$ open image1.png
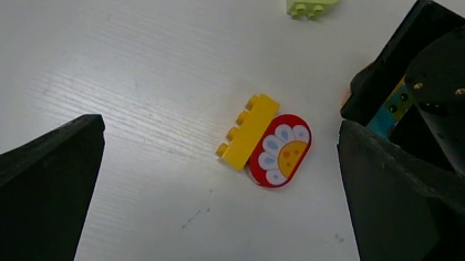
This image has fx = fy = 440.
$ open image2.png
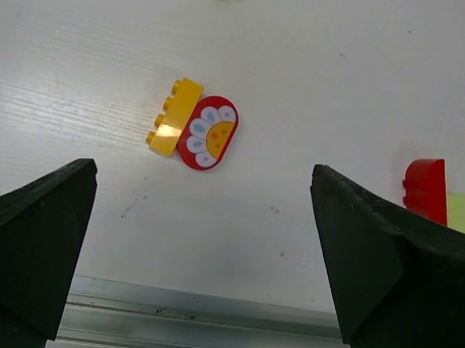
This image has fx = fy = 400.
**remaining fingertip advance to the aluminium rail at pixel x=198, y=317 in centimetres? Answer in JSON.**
{"estimate_cm": 1.0}

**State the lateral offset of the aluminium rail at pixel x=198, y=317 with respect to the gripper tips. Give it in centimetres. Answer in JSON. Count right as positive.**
{"right_cm": -1.1}

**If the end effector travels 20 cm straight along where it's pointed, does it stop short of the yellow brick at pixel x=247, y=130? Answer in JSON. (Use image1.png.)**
{"estimate": false}

